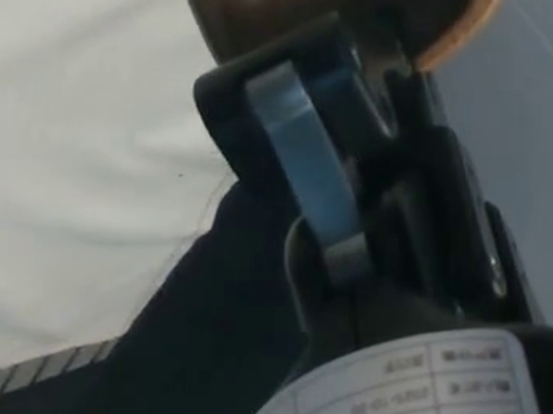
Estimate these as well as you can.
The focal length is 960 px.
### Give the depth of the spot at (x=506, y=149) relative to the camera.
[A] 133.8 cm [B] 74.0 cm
A

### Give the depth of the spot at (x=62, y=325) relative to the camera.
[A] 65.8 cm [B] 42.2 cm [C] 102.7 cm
C

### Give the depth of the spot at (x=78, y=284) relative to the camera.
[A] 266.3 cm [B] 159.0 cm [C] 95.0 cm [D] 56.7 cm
C

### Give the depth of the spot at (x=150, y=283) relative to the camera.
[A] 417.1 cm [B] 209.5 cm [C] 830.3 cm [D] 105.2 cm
D

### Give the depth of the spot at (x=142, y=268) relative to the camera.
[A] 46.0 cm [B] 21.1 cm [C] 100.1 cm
C

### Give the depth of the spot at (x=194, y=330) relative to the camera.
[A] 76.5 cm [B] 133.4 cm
B

